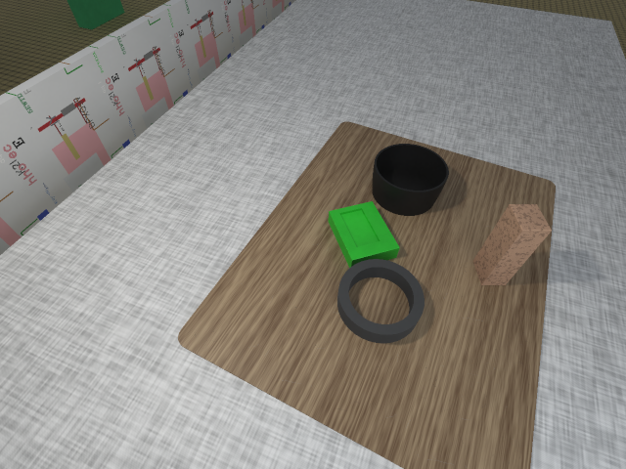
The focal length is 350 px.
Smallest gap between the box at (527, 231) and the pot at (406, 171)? 9.5 cm
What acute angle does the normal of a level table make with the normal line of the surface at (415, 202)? 86 degrees
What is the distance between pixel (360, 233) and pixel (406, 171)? 16.6 cm
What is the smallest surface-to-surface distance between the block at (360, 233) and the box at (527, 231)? 10.2 cm
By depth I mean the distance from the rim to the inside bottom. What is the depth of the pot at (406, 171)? 4.6 cm
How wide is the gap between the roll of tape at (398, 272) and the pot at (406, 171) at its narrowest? 10.2 cm
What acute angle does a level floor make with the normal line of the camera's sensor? 51 degrees
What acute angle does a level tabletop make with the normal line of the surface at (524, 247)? 0 degrees
